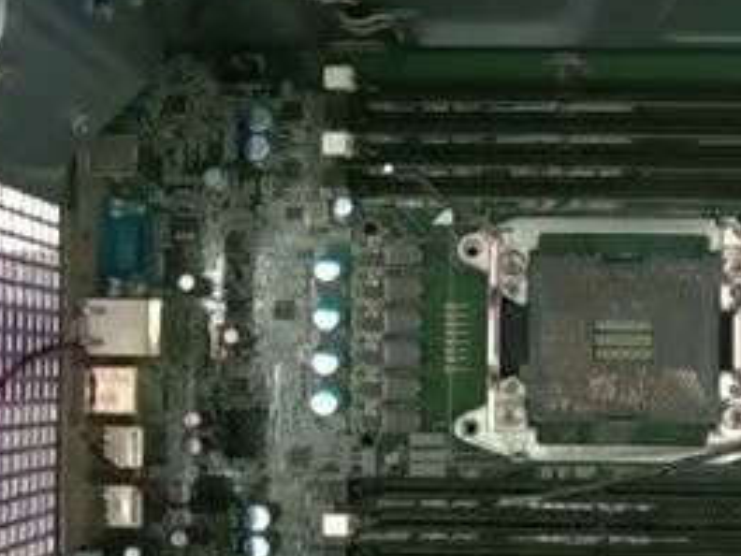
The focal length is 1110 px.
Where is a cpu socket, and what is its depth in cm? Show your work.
Pixel: (632, 327)
Edge pixels: (620, 220), (620, 459)
Apparent size = 459 - 220 = 239 px
Real size ~ 7.4 cm
Depth = focal length * real size / apparent size = 1110 * 7.4 / 239 = 34.4 cm
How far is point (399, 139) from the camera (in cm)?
35.0
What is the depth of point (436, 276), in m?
0.351
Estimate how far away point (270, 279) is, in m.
0.353
